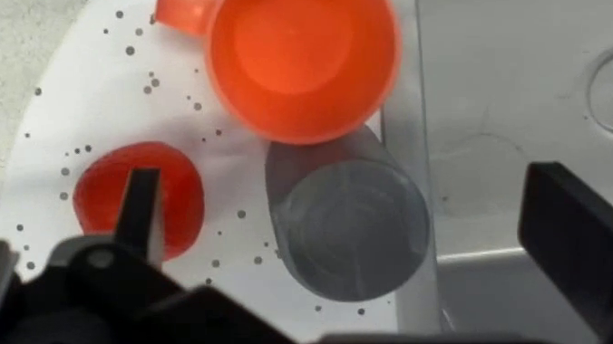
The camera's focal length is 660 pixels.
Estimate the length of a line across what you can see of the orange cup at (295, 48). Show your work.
True span ≈ 5.7 cm
Opposite edges: (208, 75), (395, 18)
Span in the image = √((395 - 208)² + (75 - 18)²) = 195 px
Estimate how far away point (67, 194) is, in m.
0.249
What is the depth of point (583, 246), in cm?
12.7
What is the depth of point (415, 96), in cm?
23.2
